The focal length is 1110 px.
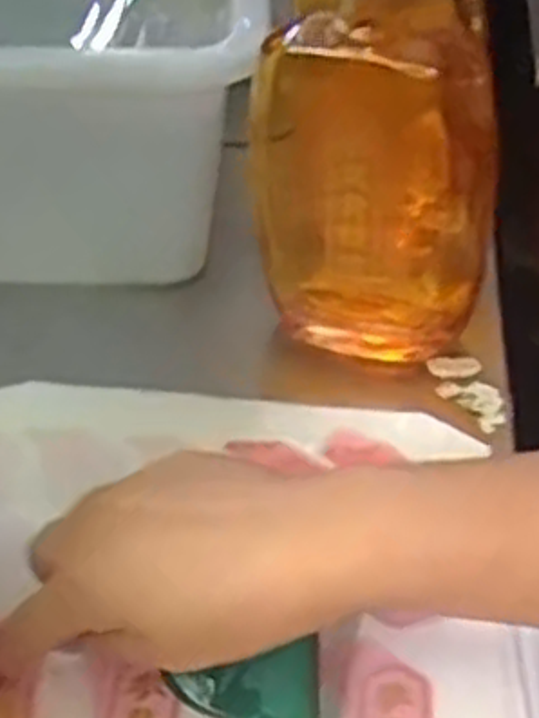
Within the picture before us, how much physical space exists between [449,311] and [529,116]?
59.7 centimetres

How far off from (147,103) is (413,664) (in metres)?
0.273

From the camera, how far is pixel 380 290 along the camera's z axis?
1.822 ft

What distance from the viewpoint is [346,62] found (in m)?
0.473

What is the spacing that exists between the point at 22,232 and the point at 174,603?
279mm

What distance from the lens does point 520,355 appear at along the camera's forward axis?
1.240m

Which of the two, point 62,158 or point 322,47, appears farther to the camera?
point 62,158

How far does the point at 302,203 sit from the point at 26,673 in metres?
0.254

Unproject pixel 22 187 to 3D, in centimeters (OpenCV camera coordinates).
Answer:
(-12.1, -8.4, 55.7)

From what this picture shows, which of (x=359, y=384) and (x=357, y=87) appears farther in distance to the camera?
(x=359, y=384)

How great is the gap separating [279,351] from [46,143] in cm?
16.3

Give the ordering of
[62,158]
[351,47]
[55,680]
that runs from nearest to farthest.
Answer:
[55,680] < [351,47] < [62,158]

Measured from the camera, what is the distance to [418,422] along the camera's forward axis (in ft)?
1.698

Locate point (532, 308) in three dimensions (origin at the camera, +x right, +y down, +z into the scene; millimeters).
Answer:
(286, -55, 1211)

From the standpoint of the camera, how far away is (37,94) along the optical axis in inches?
20.19

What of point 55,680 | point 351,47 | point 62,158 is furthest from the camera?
point 62,158

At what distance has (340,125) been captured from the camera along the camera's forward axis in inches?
19.54

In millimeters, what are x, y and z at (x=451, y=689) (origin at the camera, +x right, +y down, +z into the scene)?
(67, 121, 400)

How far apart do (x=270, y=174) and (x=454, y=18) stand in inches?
4.57

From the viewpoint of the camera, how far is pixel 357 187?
20.00 inches

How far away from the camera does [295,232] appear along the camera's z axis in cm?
55.2

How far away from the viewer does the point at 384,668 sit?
411mm

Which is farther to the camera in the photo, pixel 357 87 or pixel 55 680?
pixel 357 87
